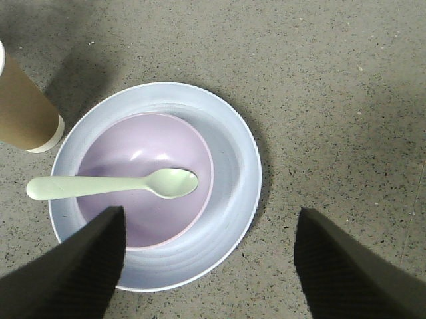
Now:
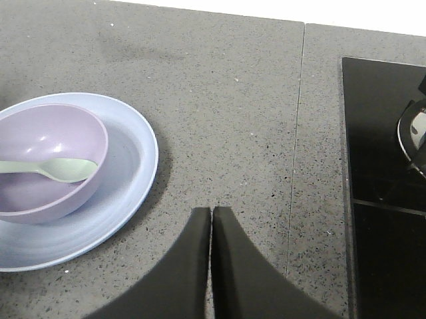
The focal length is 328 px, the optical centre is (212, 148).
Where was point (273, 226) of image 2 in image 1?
hidden
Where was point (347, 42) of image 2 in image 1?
out of view
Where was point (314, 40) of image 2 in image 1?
out of view
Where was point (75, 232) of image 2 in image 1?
[179, 261]
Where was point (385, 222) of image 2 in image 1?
out of view
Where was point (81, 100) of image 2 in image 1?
[182, 95]
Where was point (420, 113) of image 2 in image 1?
out of view
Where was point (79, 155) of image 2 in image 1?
[181, 166]
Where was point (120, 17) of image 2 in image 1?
out of view
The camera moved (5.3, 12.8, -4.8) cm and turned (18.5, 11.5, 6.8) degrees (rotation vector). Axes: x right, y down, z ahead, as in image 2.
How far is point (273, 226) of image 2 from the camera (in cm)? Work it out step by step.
Same point in image 1: hidden, so can't triangulate
Estimated depth ≈ 31.6 cm
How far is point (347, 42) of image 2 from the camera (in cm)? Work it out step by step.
Same point in image 1: out of view, so can't triangulate
Estimated depth ≈ 54.2 cm
